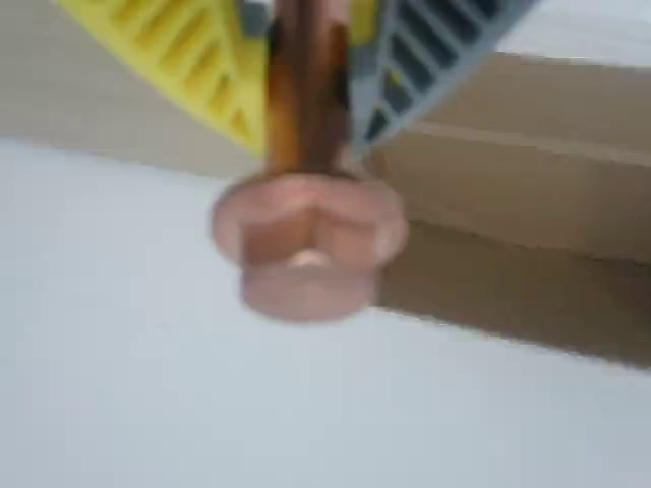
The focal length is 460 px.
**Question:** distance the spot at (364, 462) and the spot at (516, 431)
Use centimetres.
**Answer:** 12.3

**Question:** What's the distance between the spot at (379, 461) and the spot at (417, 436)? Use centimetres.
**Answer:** 3.8

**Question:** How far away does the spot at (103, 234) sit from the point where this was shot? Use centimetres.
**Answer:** 33.6

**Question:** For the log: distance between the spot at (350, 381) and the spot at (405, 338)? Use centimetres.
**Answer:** 5.6

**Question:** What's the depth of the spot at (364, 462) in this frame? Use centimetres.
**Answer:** 38.2

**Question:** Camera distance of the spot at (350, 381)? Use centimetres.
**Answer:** 36.2

